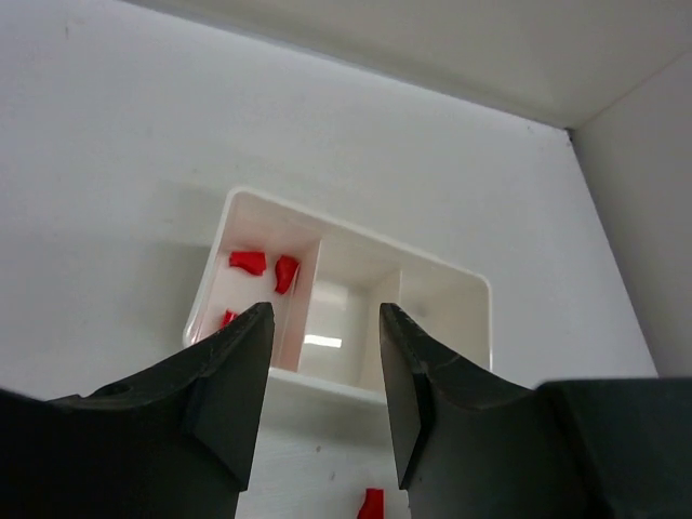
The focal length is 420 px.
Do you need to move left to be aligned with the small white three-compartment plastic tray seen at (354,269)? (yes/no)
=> No.
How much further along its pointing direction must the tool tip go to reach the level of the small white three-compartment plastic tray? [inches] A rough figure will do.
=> 7
